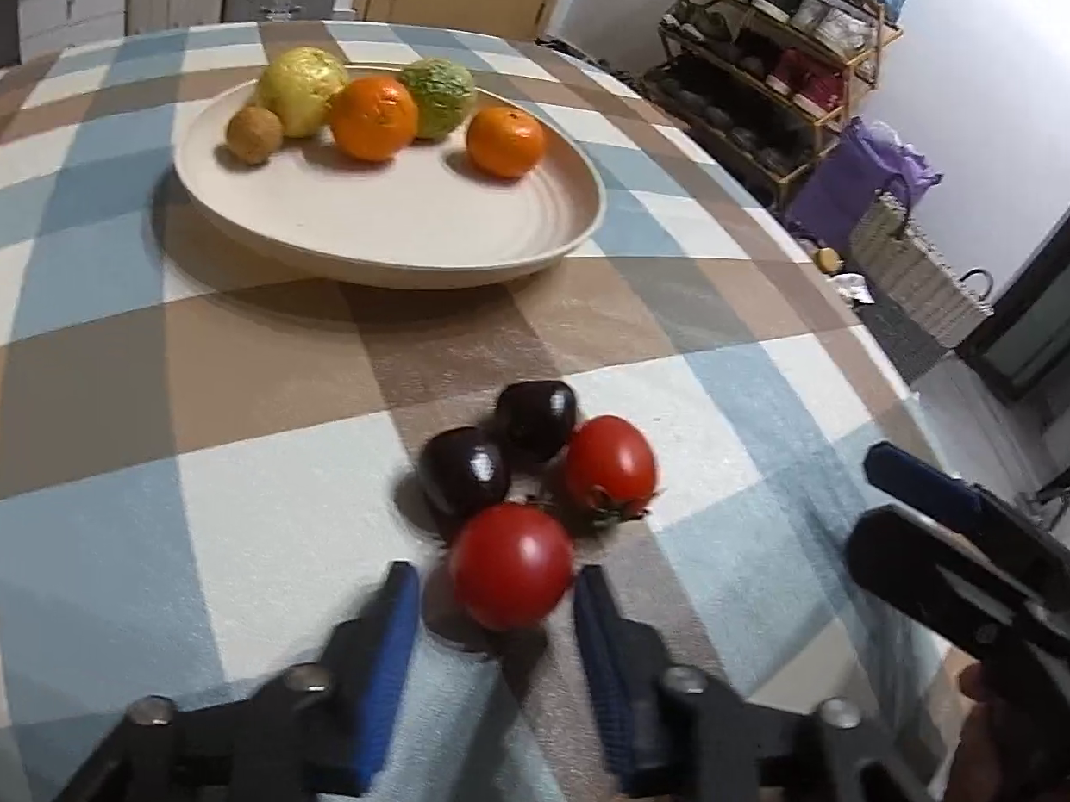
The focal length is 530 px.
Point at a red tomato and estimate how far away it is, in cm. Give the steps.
Pixel: (511, 558)
Opposite edges: (474, 619), (545, 513)
Size in pixels = sqrt((545 - 474)**2 + (619 - 513)**2) = 128 px
True size ~ 3.0 cm
Distance = focal length * true size / size in pixels = 530 * 3.0 / 128 = 12.4 cm
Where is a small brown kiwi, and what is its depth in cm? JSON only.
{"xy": [253, 130], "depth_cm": 18.7}
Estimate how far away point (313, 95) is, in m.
0.197
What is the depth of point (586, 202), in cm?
23.0
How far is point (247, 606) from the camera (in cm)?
11.6
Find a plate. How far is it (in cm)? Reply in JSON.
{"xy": [421, 220], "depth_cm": 21.3}
